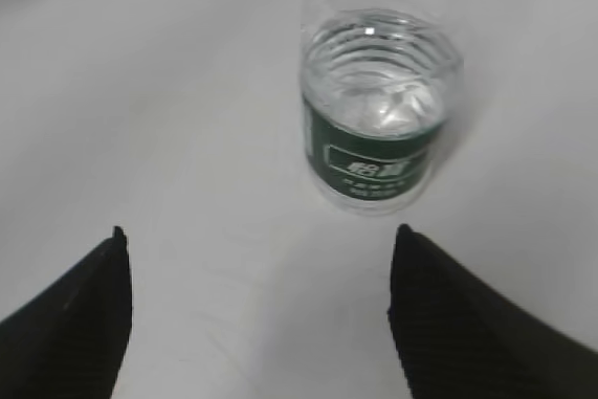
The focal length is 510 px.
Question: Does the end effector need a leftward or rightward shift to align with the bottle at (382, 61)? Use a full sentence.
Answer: Horizontally, the bottle at (382, 61) is offset from the gripper to the right.

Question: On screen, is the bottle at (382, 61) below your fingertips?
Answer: No.

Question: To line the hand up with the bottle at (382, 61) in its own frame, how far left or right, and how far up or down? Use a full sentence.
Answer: The in-plane displacement from the gripper axis to the bottle at (382, 61) amounts to 1.8in to the right and 1.2in up.

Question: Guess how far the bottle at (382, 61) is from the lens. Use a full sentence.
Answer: The bottle at (382, 61) appears at a camera distance of 7.1in.

